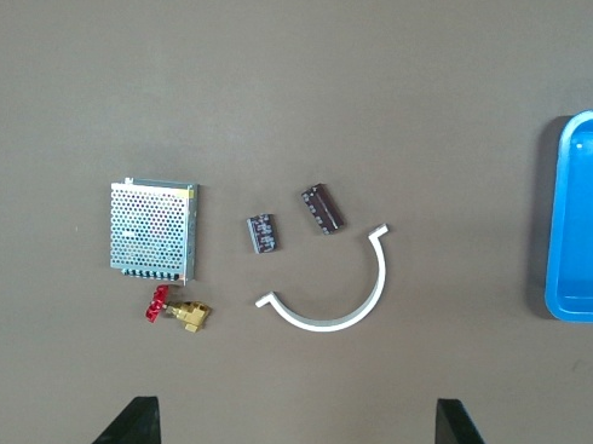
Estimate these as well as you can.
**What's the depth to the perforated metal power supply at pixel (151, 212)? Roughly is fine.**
59 cm

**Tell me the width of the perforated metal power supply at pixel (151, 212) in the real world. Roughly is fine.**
10 cm

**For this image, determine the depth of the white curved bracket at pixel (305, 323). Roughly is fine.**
62 cm

